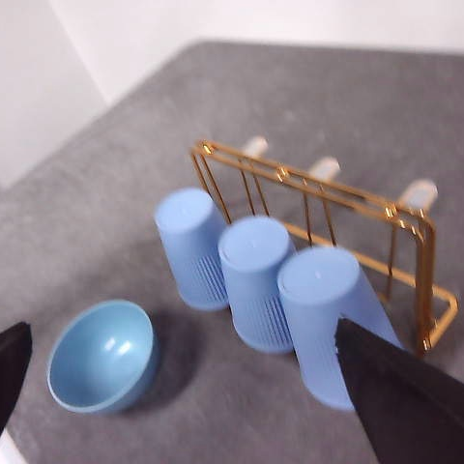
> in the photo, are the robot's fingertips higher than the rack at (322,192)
Nope.
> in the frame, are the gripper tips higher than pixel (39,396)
Yep.
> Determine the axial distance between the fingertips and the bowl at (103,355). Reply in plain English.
Along where the gripper points, the separation between its tips and the bowl at (103,355) is 0.305 meters.
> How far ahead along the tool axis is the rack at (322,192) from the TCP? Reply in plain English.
Along where the gripper points, the separation between its tips and the rack at (322,192) is 0.208 meters.
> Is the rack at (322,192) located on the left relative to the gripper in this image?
Nope
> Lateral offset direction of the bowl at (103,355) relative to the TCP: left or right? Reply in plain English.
The lateral correction needed for the bowl at (103,355) is to the left.
